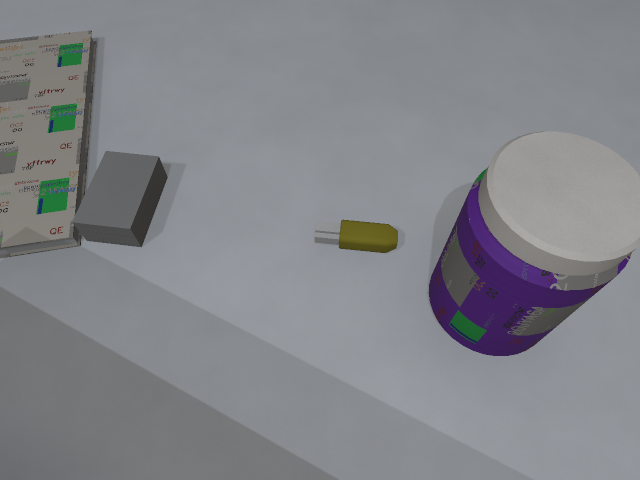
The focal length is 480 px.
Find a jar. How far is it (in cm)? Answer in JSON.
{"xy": [535, 241], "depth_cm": 17.1}
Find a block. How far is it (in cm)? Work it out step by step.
Position in the image: (121, 199)
Edge pixels: (103, 242), (136, 154)
Size in the image = √((136 − 103)² + (242 − 154)²) = 94 px
True size ≈ 5.9 cm
Distance from the camera = focal length × true size / size in the image = 480 × 5.9 / 94 = 30.1 cm
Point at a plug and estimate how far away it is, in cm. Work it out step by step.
Position in the image: (357, 235)
Edge pixels: (315, 231), (397, 239)
Size in the image = √((397 − 315)² + (239 − 231)²) = 82 px
True size ≈ 4.8 cm
Distance from the camera = focal length × true size / size in the image = 480 × 4.8 / 82 = 28.1 cm
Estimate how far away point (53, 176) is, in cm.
30.5
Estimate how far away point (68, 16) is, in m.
0.41
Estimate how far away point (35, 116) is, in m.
0.33
